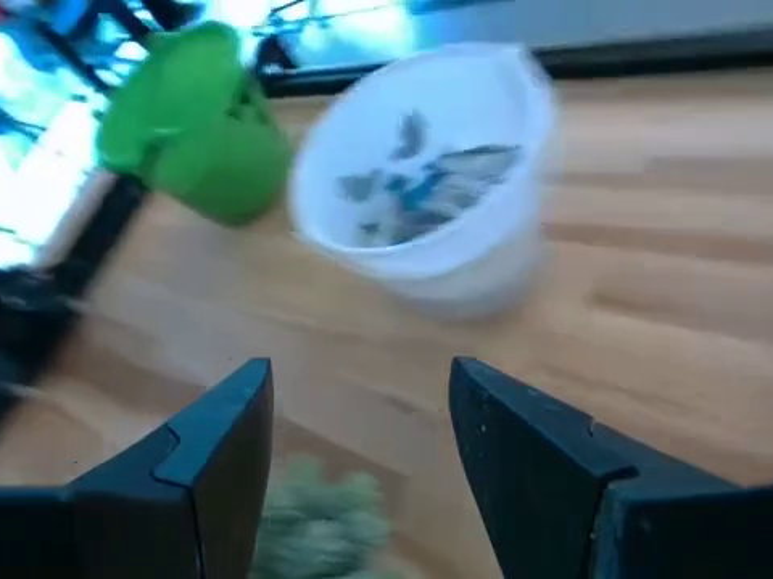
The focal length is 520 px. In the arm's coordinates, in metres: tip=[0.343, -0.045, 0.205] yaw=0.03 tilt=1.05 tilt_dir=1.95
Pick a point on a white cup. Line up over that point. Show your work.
White cup: at (429, 169)
Spot straight below the gripper: (555, 535)
Error right in the picture: about -0.024 m
Error up in the picture: about 0.242 m
Picture right, in the arm's axes = (cos(yaw), sin(yaw)) = (cos(0.03), sin(0.03)) = (1.000, 0.030)
Picture up, in the arm's axes = (-sin(yaw), cos(yaw)) = (-0.030, 1.000)
Move = error right * picture right + error up * picture up = -0.024 * (1.000, 0.030) + 0.242 * (-0.030, 1.000) = (-0.031, 0.241) m
Goal = tip + move = (0.343, -0.045) + (-0.031, 0.241) = (0.312, 0.196) m
Length of the move = sqrt((-0.031)^2 + 0.241^2) = 0.243 m
Lined up before moving (within 0.02 m)? 0.243 >= 0.02, so no
